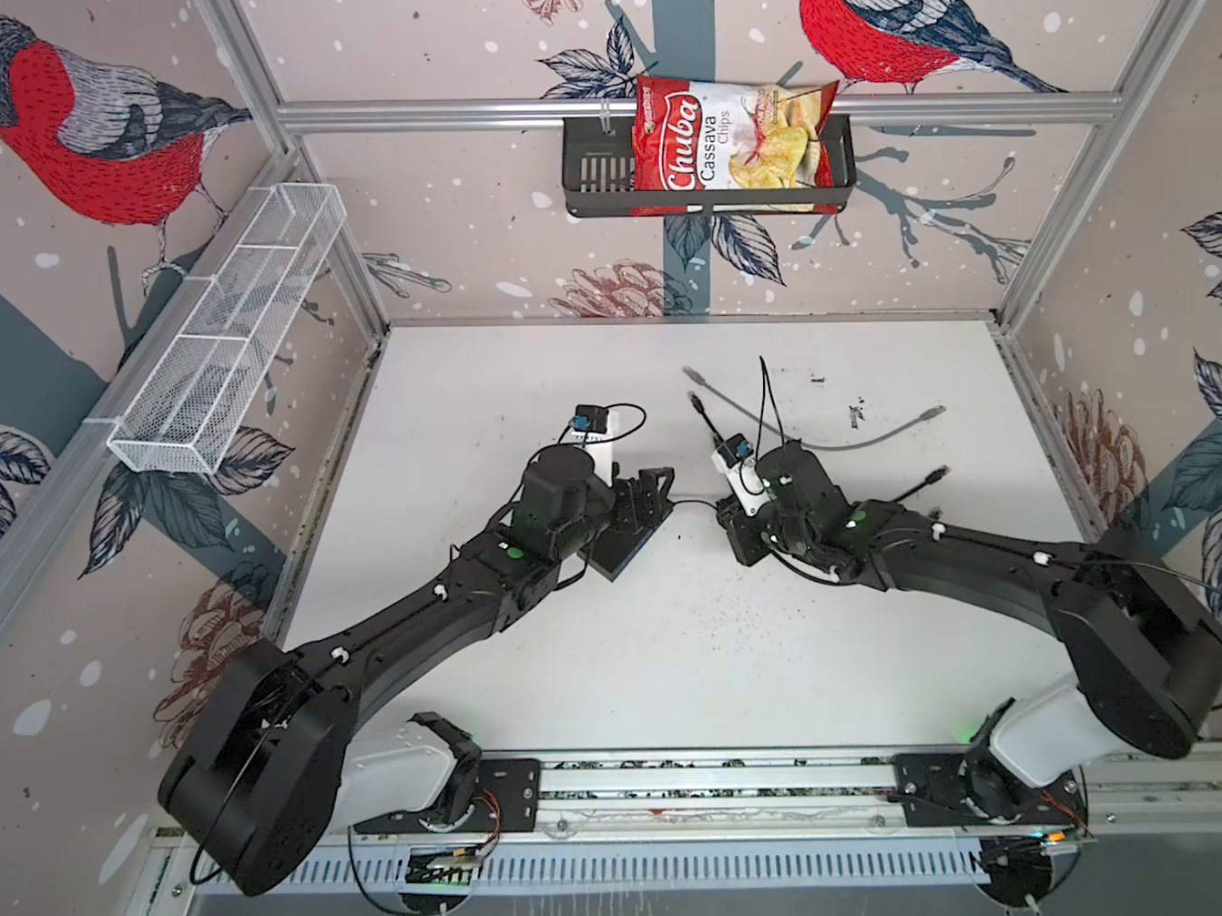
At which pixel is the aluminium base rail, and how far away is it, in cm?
(820, 798), 75.4 cm
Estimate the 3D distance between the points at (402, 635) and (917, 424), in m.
0.862
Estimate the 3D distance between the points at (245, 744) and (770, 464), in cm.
50.2
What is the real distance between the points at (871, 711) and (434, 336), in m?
0.953
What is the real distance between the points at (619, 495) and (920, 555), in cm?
31.9
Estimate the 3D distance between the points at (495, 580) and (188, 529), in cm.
47.0
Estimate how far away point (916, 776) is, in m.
0.744
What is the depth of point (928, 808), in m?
0.731
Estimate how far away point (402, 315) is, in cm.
128.4
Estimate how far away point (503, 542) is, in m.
0.640
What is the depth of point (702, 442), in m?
1.068
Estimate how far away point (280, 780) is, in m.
0.407
